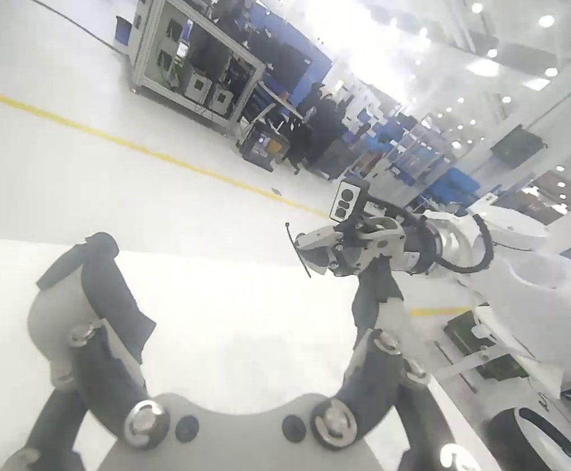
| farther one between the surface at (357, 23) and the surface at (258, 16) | The surface at (357, 23) |
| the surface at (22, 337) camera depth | 0.7 ft |
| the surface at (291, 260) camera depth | 7.2 ft |
